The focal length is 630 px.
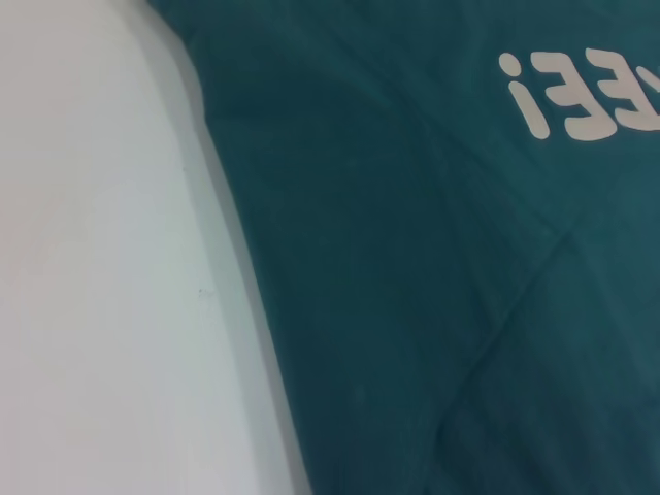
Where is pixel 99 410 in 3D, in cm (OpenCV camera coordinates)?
(-6.2, 4.5, 17.7)

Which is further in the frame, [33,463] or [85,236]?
[85,236]

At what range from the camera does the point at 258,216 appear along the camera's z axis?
218 millimetres

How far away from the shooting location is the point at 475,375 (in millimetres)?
219

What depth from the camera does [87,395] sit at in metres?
0.18

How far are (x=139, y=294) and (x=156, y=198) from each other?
3.5 centimetres

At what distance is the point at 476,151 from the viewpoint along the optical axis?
27.2 centimetres

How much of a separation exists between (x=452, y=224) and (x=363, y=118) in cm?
5.6

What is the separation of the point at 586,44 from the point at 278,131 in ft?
0.67

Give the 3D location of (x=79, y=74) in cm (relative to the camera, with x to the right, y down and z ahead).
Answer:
(-8.6, -6.3, 22.4)

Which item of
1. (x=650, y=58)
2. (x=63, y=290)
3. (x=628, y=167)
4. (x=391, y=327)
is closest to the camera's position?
(x=63, y=290)

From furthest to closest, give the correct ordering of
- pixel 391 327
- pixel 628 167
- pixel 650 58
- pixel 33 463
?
pixel 650 58 > pixel 628 167 > pixel 391 327 > pixel 33 463

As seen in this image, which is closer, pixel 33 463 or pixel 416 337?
pixel 33 463

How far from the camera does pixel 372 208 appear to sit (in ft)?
0.77

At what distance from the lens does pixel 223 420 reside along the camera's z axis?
0.615ft

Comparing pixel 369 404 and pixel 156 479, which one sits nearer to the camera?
pixel 156 479

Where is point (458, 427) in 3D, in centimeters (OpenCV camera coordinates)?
(4.4, 5.8, 20.7)

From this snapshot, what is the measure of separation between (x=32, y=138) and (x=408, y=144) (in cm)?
14.0

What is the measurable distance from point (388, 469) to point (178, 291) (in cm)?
8.5

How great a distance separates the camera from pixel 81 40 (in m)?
0.23

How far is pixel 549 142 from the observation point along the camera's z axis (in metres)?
0.29

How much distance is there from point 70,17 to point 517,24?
8.58 inches

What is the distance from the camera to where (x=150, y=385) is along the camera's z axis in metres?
0.18
